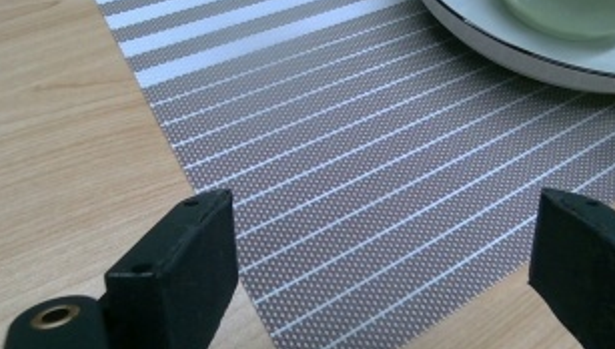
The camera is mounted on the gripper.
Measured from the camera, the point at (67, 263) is 6.2 in away.
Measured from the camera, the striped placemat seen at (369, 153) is 7.3 in away.
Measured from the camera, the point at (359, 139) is 7.5 in away.
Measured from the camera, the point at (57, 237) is 6.4 in away.
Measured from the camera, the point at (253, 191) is 6.9 in away.
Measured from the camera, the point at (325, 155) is 7.3 in away.
